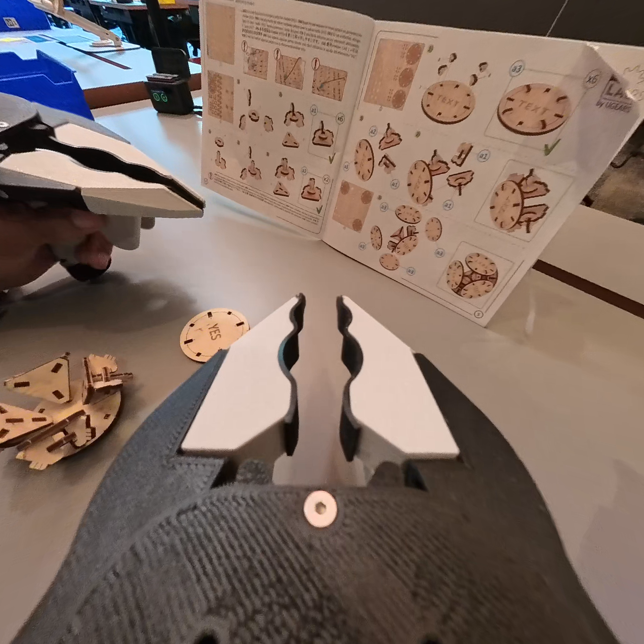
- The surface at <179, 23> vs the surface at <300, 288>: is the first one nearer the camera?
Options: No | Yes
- No
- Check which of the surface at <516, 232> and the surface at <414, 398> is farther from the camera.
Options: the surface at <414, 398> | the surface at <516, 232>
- the surface at <516, 232>
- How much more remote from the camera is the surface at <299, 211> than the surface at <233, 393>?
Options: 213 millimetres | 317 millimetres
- 213 millimetres
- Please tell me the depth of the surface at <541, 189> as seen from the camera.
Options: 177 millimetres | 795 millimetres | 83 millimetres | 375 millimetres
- 177 millimetres
